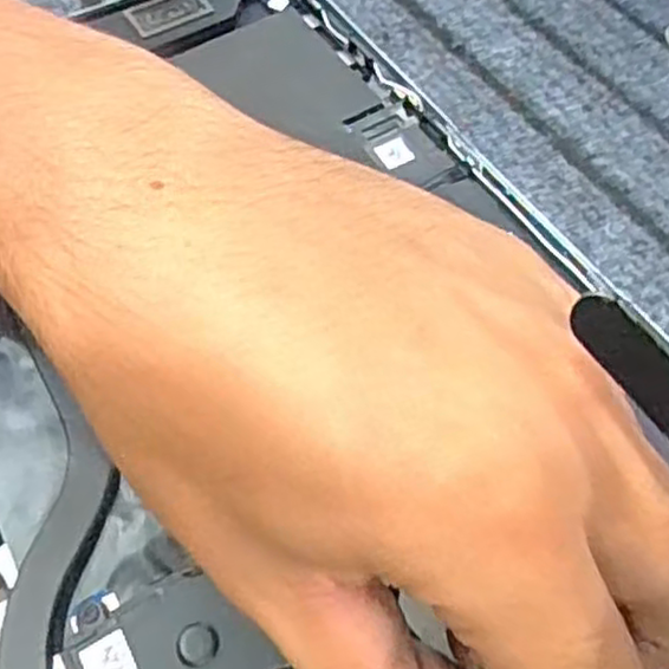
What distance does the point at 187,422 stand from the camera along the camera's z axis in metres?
0.121

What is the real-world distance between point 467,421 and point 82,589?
0.399ft

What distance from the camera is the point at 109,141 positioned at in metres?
0.128

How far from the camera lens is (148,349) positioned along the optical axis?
0.121 metres

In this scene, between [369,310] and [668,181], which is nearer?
[369,310]

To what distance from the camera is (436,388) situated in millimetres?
113

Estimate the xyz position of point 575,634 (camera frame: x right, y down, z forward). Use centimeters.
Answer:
(3.2, 3.9, 11.2)

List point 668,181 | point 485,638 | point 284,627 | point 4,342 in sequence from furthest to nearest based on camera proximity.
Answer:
point 668,181 > point 4,342 > point 284,627 > point 485,638

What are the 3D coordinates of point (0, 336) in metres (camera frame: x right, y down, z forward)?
(-0.092, 0.000, 0.224)

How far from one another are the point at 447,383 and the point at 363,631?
0.053 metres

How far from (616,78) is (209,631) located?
0.769 ft

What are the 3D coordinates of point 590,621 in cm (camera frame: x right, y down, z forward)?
(3.4, 3.8, 11.4)

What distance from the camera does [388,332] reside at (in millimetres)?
117

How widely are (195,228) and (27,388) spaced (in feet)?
0.377

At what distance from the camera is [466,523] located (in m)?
0.107

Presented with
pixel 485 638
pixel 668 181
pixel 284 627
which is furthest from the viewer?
pixel 668 181

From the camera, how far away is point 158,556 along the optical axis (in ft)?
0.643

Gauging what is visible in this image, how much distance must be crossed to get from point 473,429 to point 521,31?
244mm

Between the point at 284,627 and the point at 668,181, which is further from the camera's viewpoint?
the point at 668,181

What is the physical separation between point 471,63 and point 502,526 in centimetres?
23.3

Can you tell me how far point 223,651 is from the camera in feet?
0.607

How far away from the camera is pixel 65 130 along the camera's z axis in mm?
130
